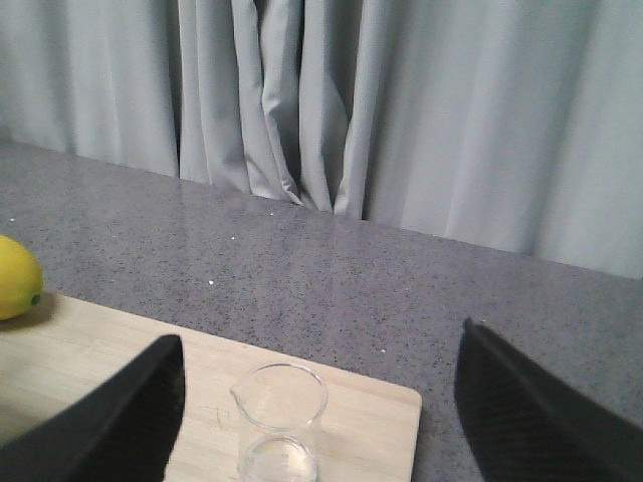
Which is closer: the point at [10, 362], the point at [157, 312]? the point at [10, 362]
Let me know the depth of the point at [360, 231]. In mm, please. approx. 636 mm
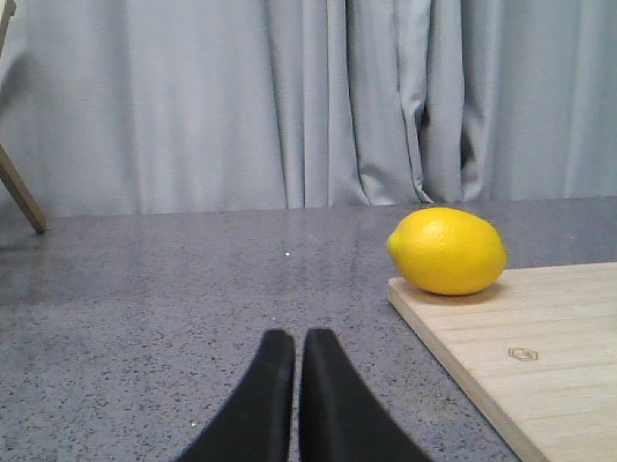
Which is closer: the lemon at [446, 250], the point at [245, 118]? the lemon at [446, 250]
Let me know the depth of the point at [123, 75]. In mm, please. approx. 732 mm
